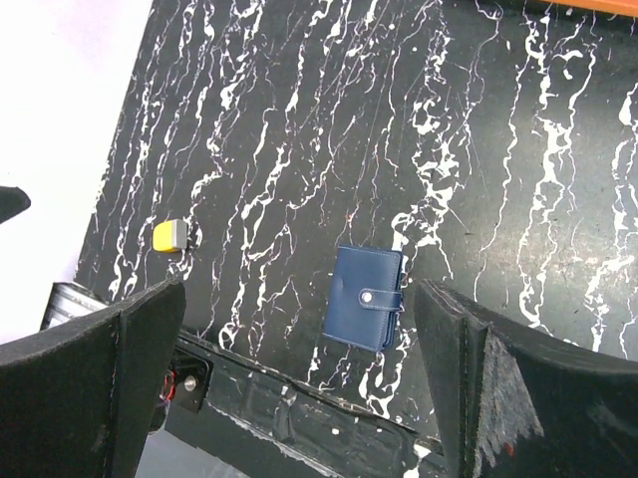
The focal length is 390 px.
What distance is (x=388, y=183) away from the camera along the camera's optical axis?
446 millimetres

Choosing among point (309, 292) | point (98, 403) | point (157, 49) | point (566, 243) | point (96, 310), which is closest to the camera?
point (98, 403)

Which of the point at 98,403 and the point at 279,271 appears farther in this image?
the point at 279,271

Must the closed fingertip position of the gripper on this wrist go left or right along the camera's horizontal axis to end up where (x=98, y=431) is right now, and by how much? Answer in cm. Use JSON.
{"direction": "left", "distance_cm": 4.1}

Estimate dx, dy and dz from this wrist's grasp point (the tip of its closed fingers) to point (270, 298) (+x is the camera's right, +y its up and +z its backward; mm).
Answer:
(-54, -53, -344)

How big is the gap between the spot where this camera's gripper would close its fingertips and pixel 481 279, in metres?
0.287

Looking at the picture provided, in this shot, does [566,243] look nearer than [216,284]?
Yes

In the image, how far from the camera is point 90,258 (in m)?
0.685

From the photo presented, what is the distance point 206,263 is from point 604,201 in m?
0.467

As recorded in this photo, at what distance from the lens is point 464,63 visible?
428mm

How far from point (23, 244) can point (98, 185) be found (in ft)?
0.506

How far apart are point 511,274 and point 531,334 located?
0.309 meters

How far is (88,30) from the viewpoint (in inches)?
26.23

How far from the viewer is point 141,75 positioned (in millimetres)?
707

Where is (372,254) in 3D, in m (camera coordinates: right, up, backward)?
(0.057, -0.012, -0.422)

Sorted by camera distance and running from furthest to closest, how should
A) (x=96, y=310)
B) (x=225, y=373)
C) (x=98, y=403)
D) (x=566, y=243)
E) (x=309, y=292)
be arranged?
(x=96, y=310) → (x=225, y=373) → (x=309, y=292) → (x=566, y=243) → (x=98, y=403)

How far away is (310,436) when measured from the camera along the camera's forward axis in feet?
1.441

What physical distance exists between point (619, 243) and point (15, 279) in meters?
0.839

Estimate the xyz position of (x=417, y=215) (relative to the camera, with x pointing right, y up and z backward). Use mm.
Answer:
(105, 29, -424)

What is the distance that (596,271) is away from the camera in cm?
34.0

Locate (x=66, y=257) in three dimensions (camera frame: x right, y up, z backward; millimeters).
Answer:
(-465, -27, -713)

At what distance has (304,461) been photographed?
43.3 centimetres

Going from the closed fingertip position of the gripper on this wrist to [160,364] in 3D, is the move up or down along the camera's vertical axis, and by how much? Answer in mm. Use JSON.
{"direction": "down", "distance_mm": 22}

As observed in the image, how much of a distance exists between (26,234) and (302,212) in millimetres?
498

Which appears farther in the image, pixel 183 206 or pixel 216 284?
pixel 183 206

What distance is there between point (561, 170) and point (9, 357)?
0.419m

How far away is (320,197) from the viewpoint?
48.5cm
